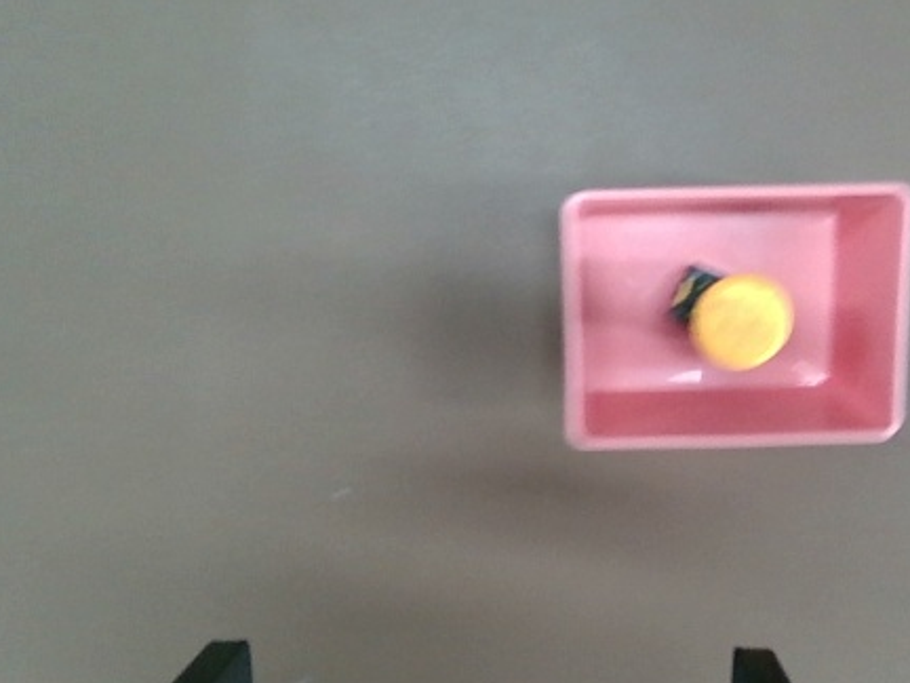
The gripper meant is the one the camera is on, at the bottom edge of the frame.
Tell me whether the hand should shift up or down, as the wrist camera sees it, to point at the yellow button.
up
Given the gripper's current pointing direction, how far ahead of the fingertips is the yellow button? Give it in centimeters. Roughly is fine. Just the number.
18
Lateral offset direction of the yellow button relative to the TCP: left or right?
right
